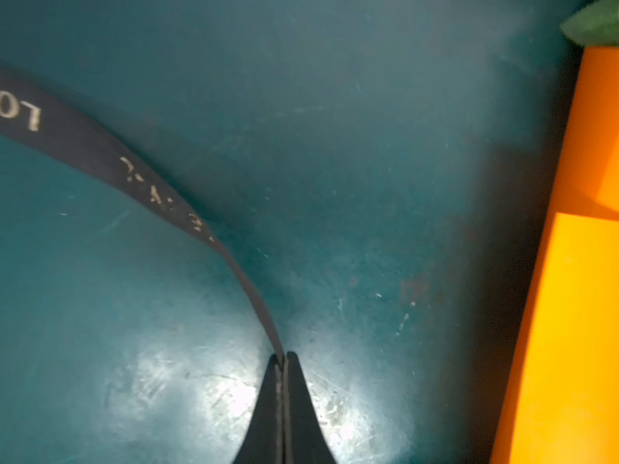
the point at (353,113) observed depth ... 5.4 inches
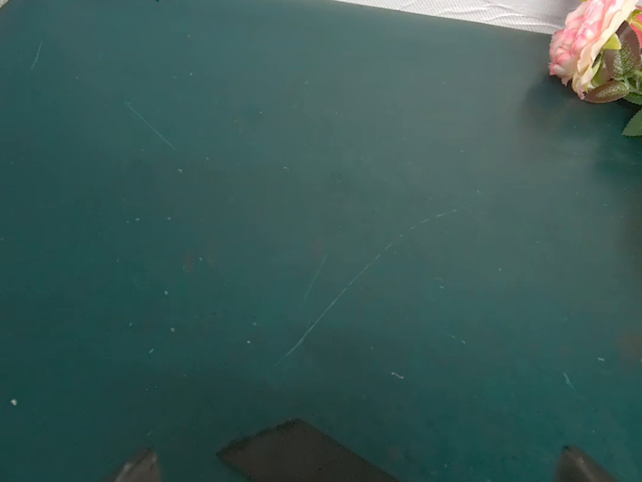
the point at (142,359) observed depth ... 6.6 inches
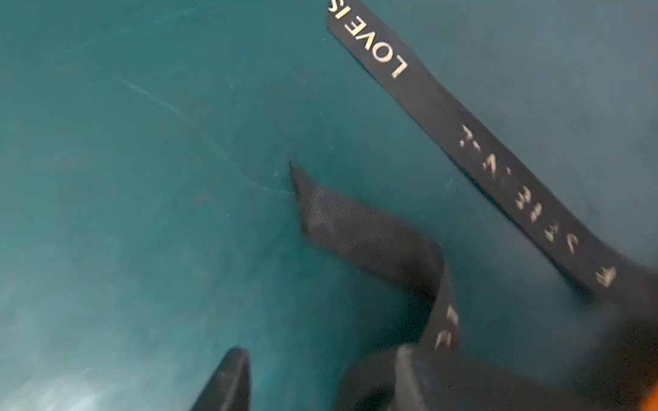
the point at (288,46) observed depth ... 8.0 inches
